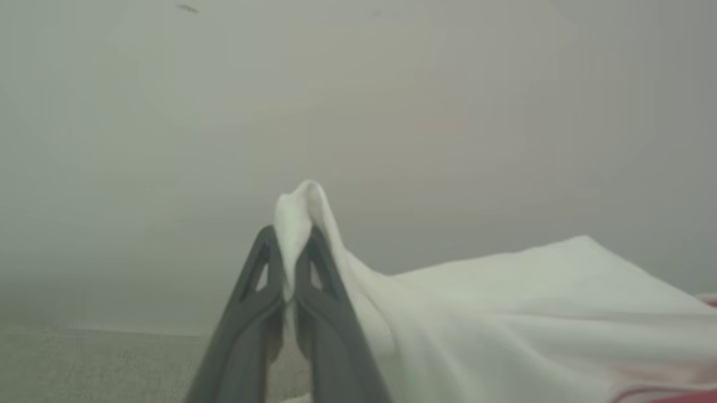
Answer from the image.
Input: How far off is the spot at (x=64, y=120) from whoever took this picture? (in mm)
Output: Around 299 millimetres
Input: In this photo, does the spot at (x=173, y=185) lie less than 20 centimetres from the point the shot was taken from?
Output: No
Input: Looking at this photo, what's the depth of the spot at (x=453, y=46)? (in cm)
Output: Around 29.5 centimetres
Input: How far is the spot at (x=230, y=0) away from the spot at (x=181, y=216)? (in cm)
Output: Around 18.8 centimetres
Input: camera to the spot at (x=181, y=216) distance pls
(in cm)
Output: Around 35.4 centimetres
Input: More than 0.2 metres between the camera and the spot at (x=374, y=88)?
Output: Yes
